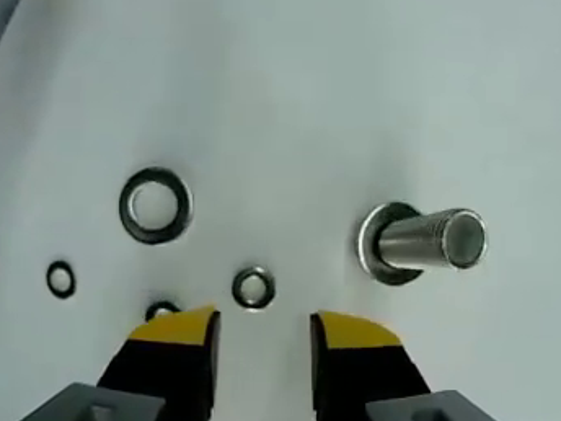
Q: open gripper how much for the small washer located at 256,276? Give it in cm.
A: 1.8 centimetres
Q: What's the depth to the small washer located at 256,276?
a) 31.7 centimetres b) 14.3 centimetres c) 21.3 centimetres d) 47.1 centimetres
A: b)
